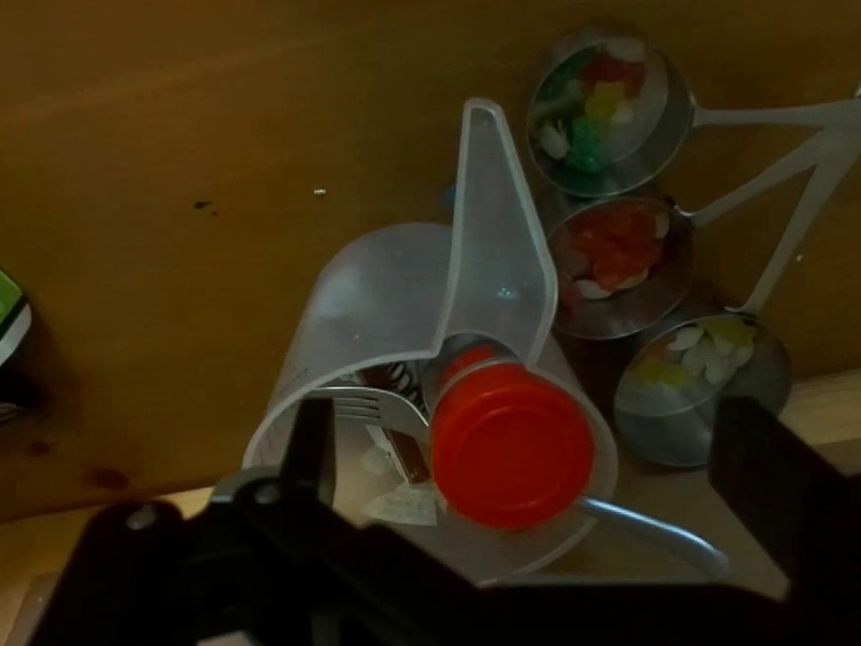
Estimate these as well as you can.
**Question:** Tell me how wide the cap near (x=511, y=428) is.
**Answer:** Around 5.6 centimetres across.

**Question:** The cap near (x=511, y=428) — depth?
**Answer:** 22.2 centimetres from the camera.

